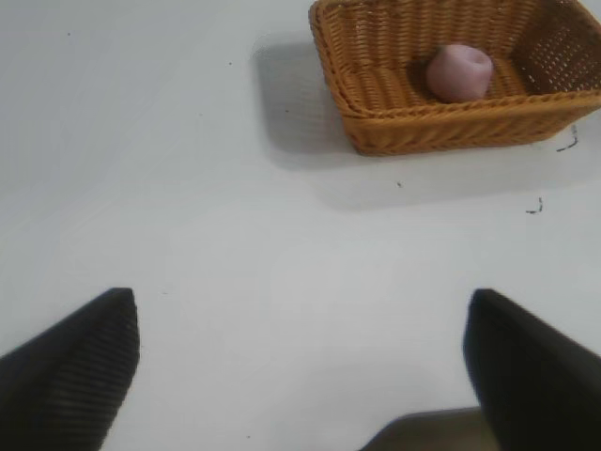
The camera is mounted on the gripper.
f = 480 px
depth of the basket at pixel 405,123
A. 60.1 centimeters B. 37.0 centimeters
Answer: B.
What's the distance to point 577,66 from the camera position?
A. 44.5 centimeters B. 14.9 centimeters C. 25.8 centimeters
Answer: A.
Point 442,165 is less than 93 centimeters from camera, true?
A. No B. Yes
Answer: B.
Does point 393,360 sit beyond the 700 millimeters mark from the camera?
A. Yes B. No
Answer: B.
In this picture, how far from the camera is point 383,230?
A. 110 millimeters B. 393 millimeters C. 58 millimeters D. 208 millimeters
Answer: B.
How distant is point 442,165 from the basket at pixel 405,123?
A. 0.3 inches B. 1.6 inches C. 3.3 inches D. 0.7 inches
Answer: C.
